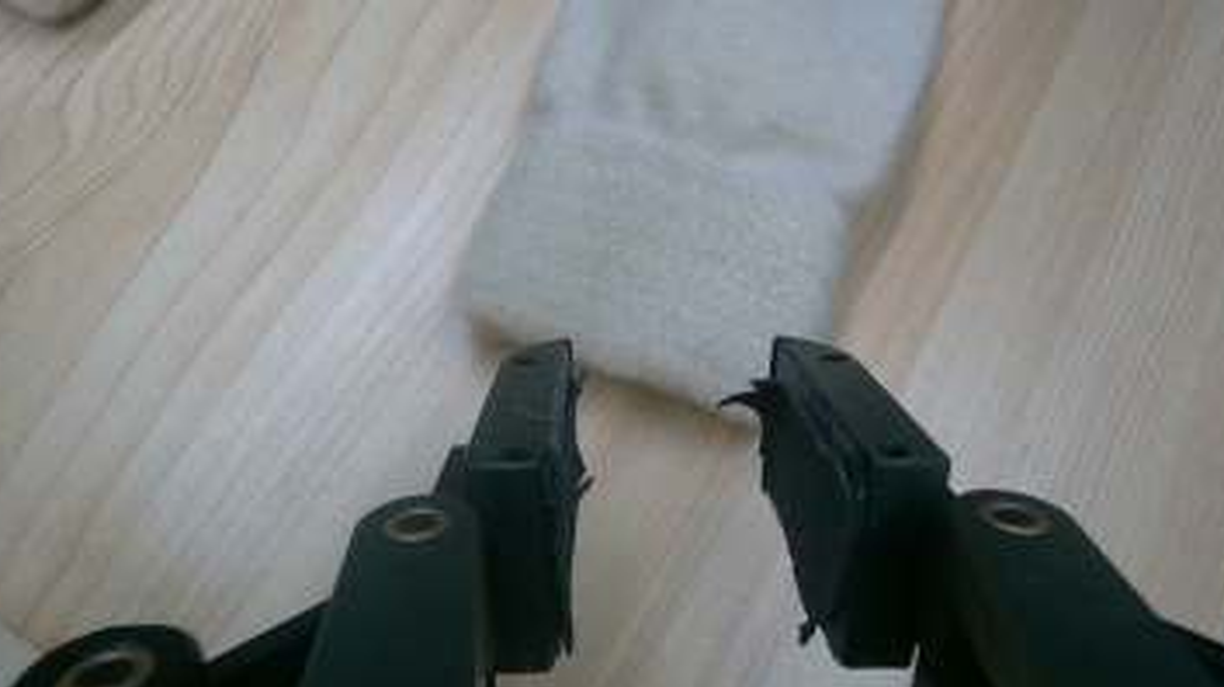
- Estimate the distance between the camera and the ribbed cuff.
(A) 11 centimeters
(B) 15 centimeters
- (B)
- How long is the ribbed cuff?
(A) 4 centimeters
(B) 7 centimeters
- (B)
